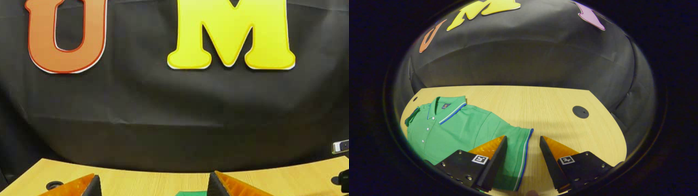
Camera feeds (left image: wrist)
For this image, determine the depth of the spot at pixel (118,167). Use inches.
23.8
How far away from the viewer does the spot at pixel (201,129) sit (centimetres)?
55.5
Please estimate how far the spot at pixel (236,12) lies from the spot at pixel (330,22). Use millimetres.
295
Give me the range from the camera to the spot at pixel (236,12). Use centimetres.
48.5
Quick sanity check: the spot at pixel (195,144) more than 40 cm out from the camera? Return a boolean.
True
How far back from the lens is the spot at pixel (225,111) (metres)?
0.539
